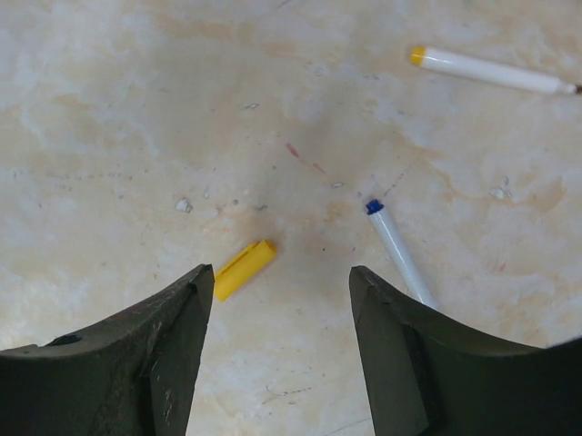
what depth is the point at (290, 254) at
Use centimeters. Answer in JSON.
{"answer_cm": 20.1}
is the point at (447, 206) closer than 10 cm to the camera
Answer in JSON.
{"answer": false}
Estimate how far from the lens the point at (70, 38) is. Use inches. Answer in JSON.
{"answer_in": 7.2}
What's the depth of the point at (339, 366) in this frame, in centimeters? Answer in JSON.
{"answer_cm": 21.4}
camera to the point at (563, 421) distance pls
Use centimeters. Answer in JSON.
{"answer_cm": 4.0}
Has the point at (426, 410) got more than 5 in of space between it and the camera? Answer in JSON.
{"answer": false}
